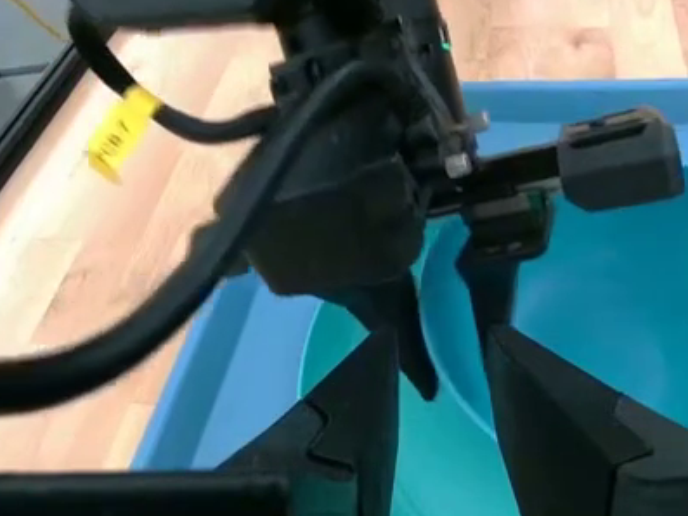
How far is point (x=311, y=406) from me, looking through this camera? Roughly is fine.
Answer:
About 7 cm.
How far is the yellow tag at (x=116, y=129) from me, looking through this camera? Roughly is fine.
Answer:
About 19 cm.
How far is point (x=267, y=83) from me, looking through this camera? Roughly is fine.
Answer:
About 48 cm.
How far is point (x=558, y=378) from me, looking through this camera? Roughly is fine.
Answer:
About 8 cm.
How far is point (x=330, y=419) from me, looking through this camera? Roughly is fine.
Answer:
About 7 cm.
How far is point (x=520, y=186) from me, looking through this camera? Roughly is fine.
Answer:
About 19 cm.
